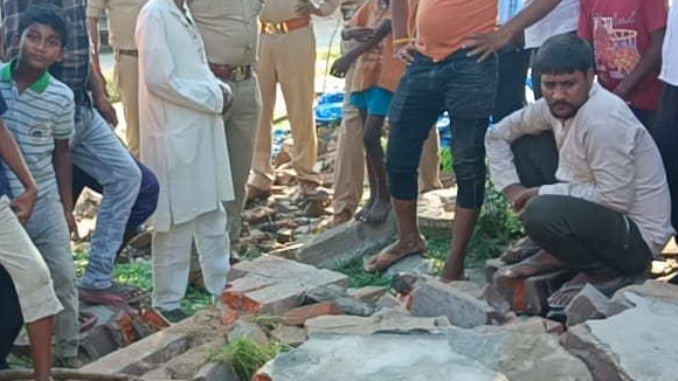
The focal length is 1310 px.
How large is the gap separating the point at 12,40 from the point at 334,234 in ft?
7.51

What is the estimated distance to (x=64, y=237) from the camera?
550cm

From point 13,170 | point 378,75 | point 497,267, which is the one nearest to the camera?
point 13,170

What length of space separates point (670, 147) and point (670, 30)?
52 cm

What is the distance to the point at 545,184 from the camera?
6083 millimetres

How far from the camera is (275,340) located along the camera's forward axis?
4987mm

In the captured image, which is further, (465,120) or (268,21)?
(268,21)

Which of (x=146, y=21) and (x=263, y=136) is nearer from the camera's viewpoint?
(x=146, y=21)

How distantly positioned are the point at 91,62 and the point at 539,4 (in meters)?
2.24

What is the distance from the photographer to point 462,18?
637 cm

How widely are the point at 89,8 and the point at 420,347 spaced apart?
16.0 feet

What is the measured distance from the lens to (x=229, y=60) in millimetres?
7578

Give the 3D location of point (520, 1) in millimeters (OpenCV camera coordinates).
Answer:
(991, -1038, 7359)

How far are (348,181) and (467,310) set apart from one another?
10.1ft

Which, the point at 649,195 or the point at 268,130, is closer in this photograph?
the point at 649,195

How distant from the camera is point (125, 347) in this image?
5540 millimetres

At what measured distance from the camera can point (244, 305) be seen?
550 centimetres

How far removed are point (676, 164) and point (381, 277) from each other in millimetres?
1616

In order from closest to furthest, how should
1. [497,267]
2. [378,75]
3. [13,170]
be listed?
[13,170] → [497,267] → [378,75]

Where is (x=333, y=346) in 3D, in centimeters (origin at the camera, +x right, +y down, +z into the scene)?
(-2, 55, 467)

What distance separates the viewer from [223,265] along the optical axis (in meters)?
6.63

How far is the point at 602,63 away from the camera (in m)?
6.35

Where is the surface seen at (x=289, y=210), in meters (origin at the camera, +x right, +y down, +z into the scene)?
(-0.33, 0.14, 8.83)
